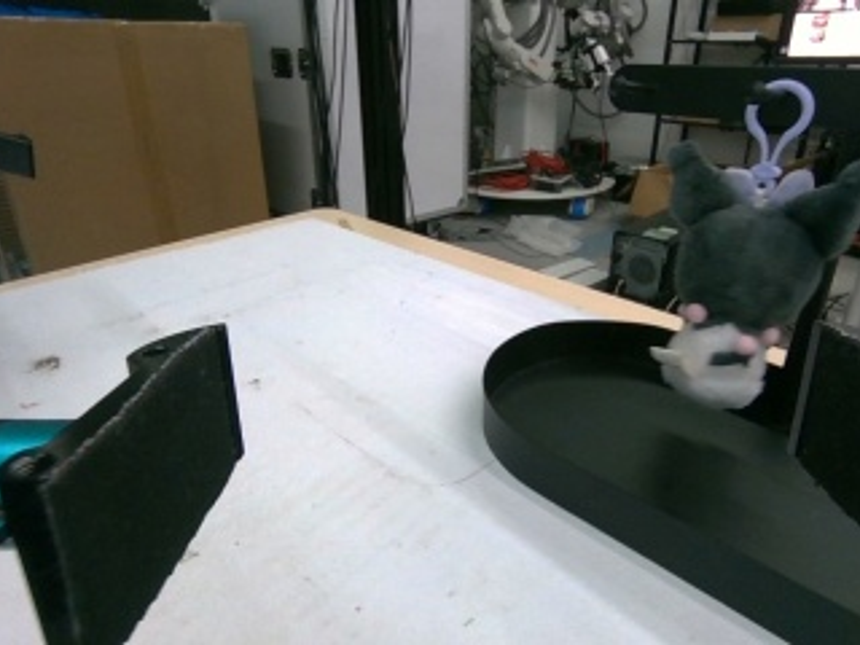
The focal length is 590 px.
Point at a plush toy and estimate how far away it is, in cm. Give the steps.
Position in the image: (767, 232)
Edge pixels: (754, 399), (775, 182)
Apparent size = sqrt((775 - 754)**2 + (399 - 182)**2) = 218 px
Real size ~ 10.8 cm
Distance = focal length * real size / apparent size = 590 * 10.8 / 218 = 29.2 cm
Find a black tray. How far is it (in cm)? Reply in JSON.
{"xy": [686, 479], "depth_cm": 30.1}
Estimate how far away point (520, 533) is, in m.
0.270
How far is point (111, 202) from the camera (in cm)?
177.3
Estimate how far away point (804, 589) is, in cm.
20.6
